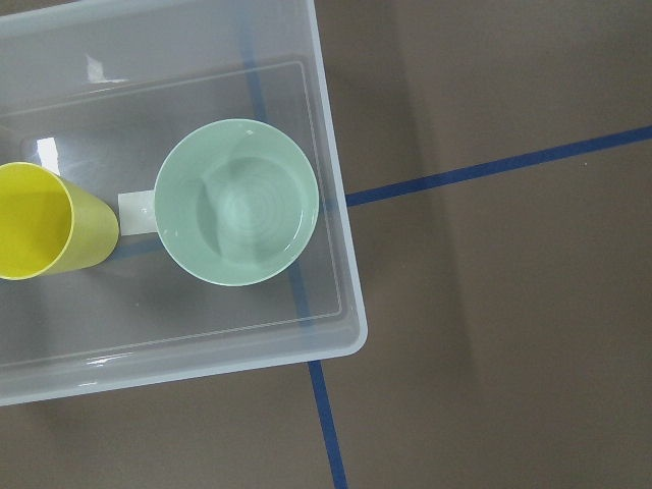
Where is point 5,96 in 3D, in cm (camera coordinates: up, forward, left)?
(12.5, 38.9, 26.5)

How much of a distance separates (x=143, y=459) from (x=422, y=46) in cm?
39.8

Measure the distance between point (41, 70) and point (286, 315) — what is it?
26.7 cm

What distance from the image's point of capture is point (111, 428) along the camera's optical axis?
37.6 cm

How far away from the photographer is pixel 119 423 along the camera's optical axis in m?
0.376

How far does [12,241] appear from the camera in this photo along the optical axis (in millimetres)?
343

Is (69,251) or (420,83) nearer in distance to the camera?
(69,251)

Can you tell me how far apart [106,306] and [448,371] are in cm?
27.7

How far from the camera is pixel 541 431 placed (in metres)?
0.360

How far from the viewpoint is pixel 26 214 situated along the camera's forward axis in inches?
14.04

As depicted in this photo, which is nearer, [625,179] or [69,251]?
[69,251]

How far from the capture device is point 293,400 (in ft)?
1.217

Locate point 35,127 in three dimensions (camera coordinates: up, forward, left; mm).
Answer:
(100, 396, 245)

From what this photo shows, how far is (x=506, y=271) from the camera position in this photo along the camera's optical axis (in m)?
0.369

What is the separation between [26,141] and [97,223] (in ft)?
0.409

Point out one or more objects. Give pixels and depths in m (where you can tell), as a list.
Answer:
- box [336, 256]
- pale green bowl [236, 214]: 0.381 m
- yellow cup [41, 223]: 0.371 m

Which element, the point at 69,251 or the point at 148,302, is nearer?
the point at 69,251

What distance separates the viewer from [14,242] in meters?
0.345
